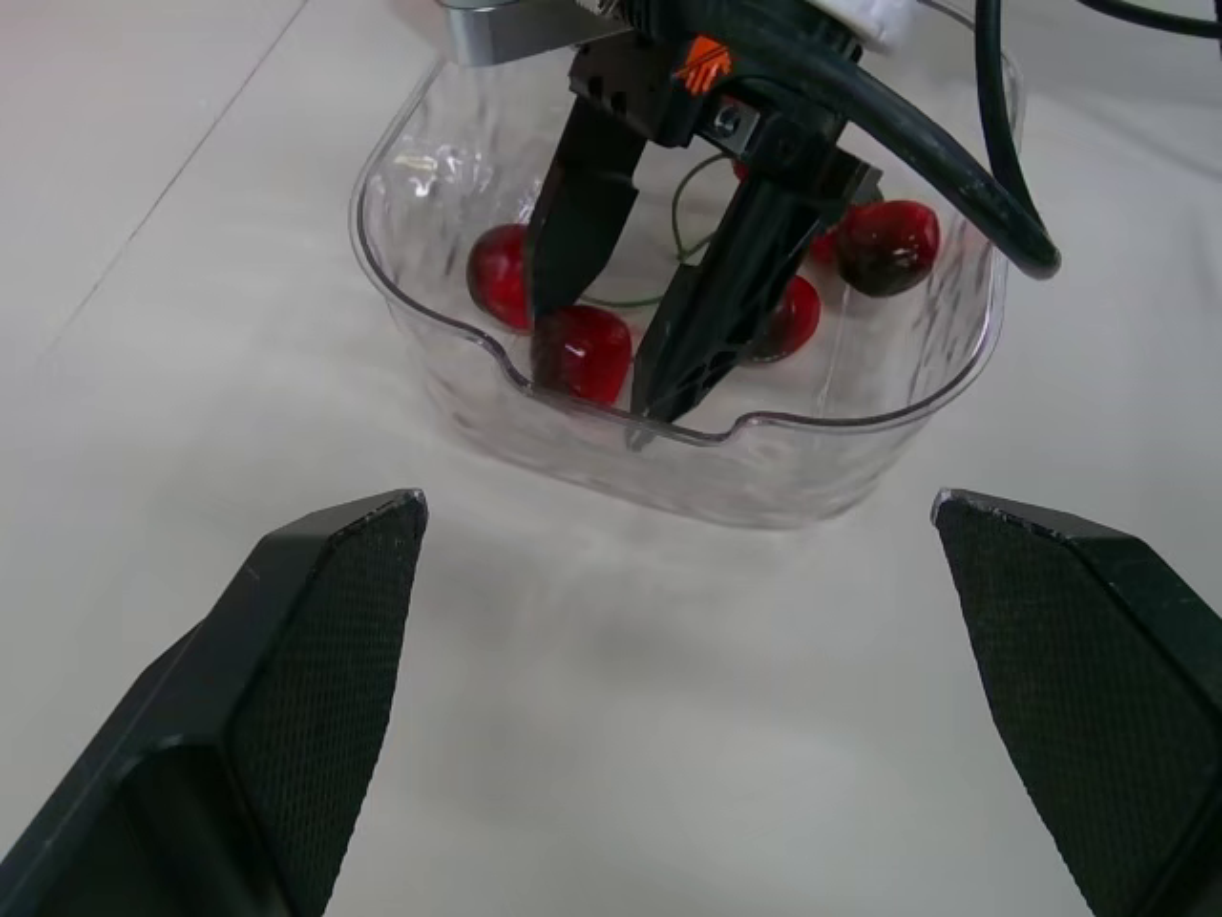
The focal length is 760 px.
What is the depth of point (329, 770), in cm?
6.9
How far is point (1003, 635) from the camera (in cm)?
8.6
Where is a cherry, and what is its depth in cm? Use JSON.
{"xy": [888, 239], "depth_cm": 22.3}
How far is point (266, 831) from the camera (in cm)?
6.0
